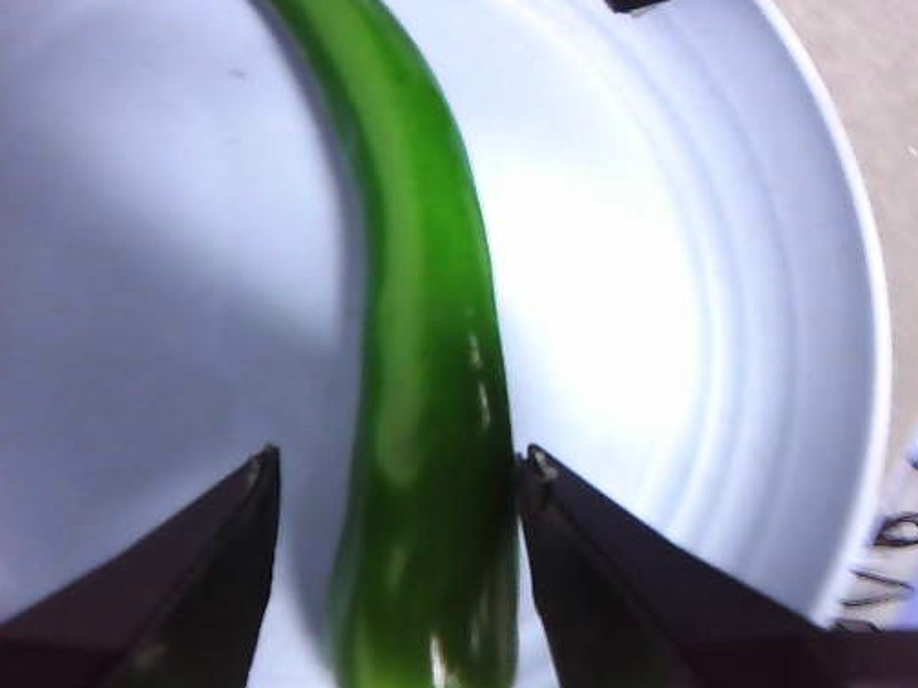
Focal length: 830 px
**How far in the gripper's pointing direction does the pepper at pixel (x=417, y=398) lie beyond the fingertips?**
1.1 inches or so.

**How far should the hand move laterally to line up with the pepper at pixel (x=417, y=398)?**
0.1 inches right to line up with the pepper at pixel (x=417, y=398).

